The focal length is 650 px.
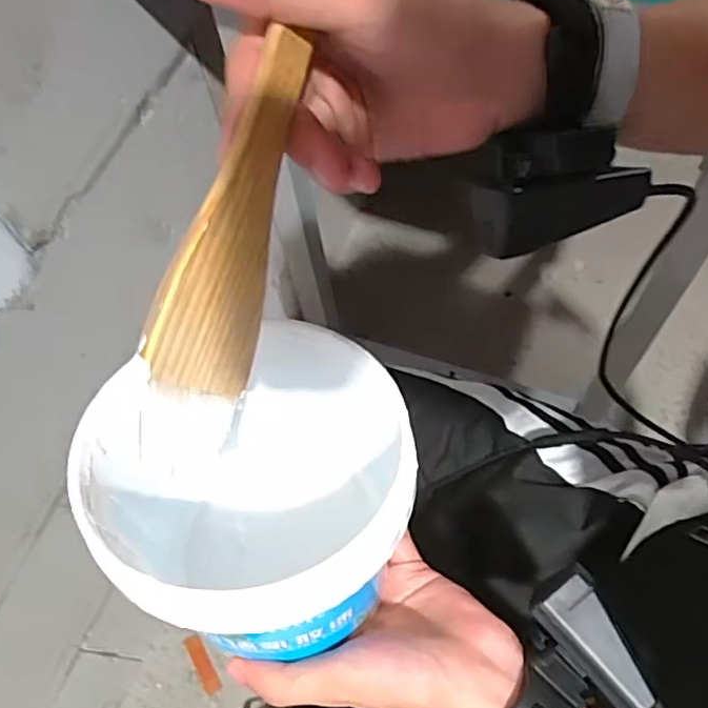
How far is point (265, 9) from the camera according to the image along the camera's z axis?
0.771 ft

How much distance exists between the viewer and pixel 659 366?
115.0 cm

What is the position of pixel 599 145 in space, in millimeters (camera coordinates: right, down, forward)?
(101, -81, 275)

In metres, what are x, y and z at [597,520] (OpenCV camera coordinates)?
(0.174, 0.120, 0.437)

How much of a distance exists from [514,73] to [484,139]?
3.0 cm

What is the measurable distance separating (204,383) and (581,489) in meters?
0.331

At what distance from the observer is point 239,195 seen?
237 millimetres

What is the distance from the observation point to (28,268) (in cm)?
58.3

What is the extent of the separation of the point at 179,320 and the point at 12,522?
1.747 feet

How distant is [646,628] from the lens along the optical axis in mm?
325

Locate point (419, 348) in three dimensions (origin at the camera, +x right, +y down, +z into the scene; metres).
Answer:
(0.120, 0.002, 1.149)

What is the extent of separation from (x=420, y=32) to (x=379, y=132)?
0.202 feet

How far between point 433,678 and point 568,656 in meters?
0.066

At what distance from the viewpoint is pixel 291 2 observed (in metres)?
0.232

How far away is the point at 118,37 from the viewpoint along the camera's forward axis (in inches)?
25.41

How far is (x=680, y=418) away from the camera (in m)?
1.082

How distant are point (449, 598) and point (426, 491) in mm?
235

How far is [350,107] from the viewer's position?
28.9 centimetres
